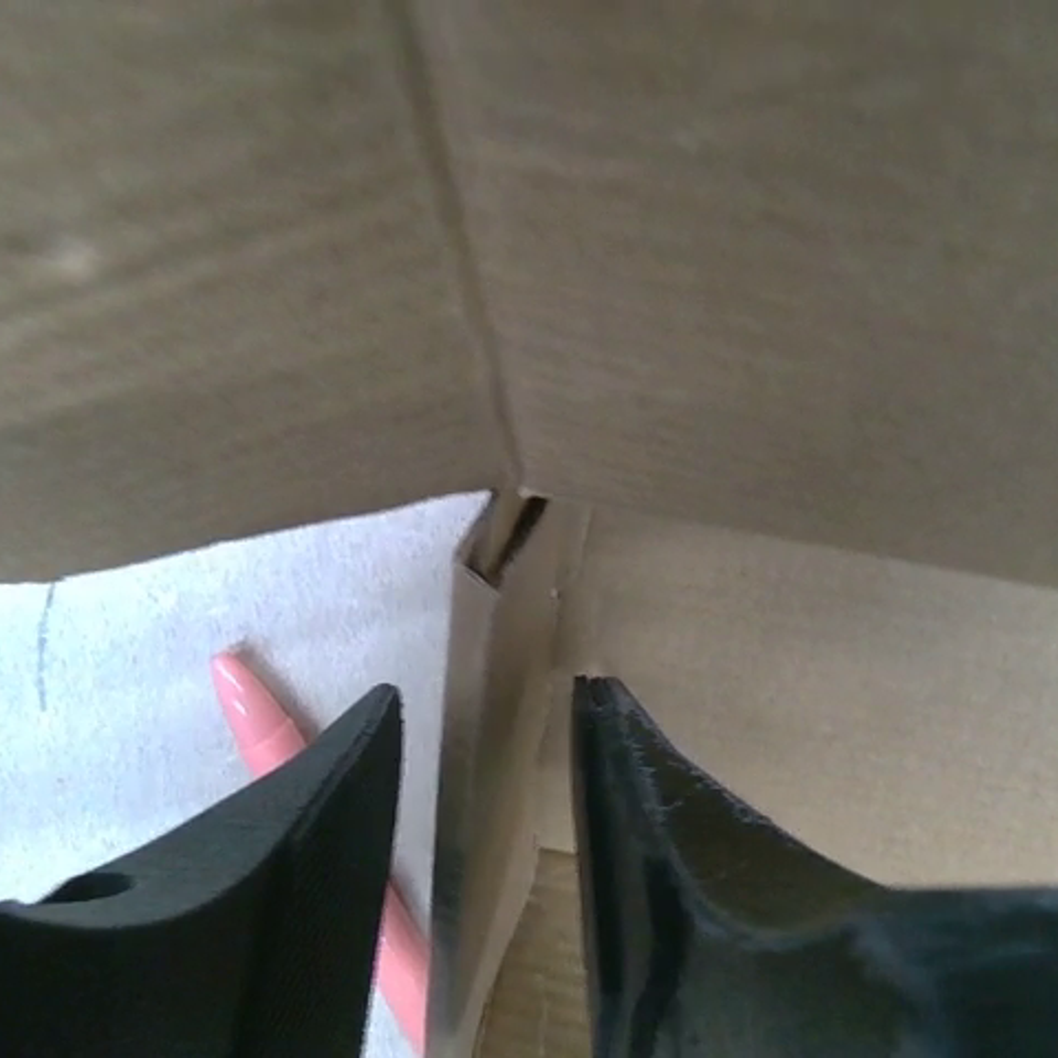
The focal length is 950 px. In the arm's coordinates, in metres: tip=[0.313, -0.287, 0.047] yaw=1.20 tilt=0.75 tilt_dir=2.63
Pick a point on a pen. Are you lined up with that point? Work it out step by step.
Pen: at (265, 732)
Going straight down, the gripper lands at: (501, 690)
Offset right in the picture ≈ -0.040 m
Offset up in the picture ≈ -0.013 m
Picture right, in the arm's axes = (cos(yaw), sin(yaw)) = (cos(1.20), sin(1.20)) = (0.362, 0.932)
Picture up, in the arm's axes = (-sin(yaw), cos(yaw)) = (-0.932, 0.362)
Move = offset right * picture right + offset up * picture up = -0.040 * (0.362, 0.932) + (-0.013) * (-0.932, 0.362) = (-0.002, -0.042) m
New position = tip + move = (0.313, -0.287) + (-0.002, -0.042) = (0.311, -0.329) m
Distance to move = sqrt((-0.002)^2 + (-0.042)^2) = 0.042 m
Lined up (within 0.02 m)? 0.042 >= 0.02, so no
